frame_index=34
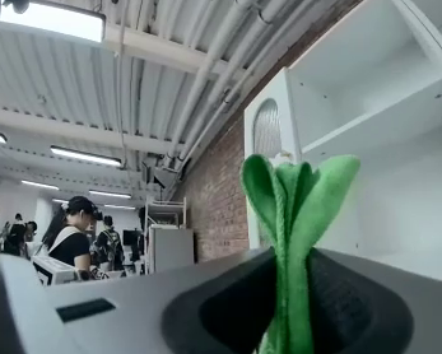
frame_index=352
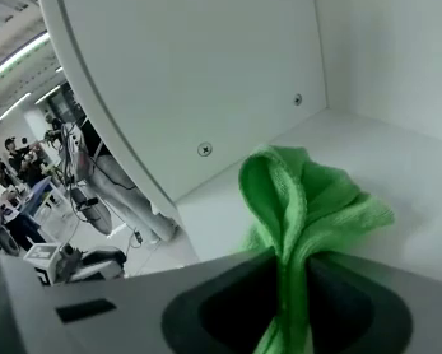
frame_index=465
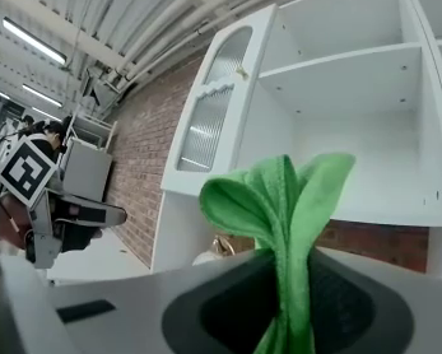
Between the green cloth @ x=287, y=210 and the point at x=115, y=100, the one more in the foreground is the green cloth @ x=287, y=210.
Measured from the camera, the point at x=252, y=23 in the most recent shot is 535 mm away.
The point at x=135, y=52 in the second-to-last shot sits 142 mm from the camera.
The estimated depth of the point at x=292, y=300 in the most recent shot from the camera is 93 mm.
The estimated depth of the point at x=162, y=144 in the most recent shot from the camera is 1544 mm.
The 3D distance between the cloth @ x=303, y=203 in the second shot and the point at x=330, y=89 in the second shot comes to 208 mm.
